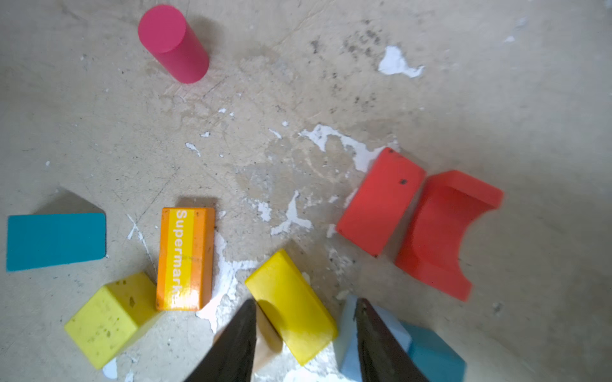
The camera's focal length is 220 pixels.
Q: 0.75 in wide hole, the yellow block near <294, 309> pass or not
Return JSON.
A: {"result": false}
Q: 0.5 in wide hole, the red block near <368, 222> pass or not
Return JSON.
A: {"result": false}
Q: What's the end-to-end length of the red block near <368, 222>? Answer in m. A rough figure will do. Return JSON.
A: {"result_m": 0.06}
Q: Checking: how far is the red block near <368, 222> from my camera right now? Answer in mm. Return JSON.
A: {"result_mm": 131}
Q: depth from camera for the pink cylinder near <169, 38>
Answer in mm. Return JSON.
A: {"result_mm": 128}
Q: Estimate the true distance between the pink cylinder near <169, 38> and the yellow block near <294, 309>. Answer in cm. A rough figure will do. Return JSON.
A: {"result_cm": 17}
